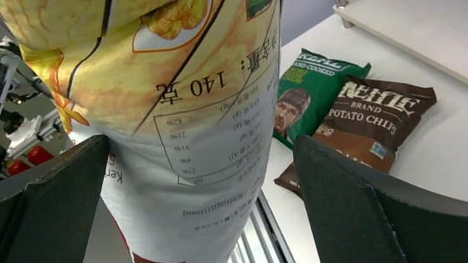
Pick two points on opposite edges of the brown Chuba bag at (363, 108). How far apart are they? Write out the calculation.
Real size ≈ 13.6 cm
Endpoints: (339, 94), (409, 134)
Size in pixels = √((409 − 339)² + (134 − 94)²) = 81 px
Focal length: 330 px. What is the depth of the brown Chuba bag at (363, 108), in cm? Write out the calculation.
Depth = focal length × real size ÷ size in pixels = 330 × 13.6 ÷ 81 = 55.4 cm
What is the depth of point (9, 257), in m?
0.07
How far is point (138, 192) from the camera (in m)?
0.15
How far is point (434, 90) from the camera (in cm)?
59.4
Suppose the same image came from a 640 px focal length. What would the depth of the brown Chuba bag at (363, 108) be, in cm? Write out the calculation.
Depth = focal length × real size ÷ size in pixels = 640 × 13.6 ÷ 81 = 107.5 cm
